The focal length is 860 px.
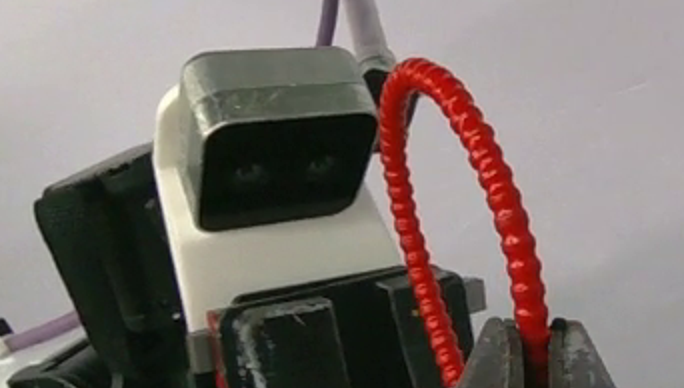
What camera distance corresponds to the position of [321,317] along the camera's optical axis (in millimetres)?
204

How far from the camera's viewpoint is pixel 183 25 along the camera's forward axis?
737 millimetres

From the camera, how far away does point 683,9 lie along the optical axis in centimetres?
74.7

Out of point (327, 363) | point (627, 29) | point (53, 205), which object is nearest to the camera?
point (327, 363)

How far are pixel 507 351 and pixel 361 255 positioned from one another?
0.11 metres

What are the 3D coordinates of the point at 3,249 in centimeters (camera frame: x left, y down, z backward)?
(25.9, 4.5, -75.4)

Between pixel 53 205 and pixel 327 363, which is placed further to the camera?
pixel 53 205

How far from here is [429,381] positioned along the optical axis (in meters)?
0.21

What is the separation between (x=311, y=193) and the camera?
22.1 cm

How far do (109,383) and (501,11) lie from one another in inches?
20.35

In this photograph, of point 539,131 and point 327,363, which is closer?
point 327,363

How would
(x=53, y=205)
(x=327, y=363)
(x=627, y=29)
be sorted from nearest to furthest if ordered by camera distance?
(x=327, y=363), (x=53, y=205), (x=627, y=29)

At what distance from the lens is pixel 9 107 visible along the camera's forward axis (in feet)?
2.43

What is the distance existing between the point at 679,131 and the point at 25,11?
0.55m

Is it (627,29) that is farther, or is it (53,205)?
(627,29)

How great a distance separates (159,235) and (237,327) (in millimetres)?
92

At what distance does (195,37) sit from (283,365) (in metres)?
0.57

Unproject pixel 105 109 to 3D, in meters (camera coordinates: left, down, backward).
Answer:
(0.179, -0.065, -0.743)

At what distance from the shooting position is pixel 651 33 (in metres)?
0.75

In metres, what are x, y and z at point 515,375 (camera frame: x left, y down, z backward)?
(-0.023, 0.024, -0.111)

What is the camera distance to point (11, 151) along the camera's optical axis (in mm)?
745

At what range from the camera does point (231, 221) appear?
0.22 metres

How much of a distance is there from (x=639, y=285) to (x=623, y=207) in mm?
78
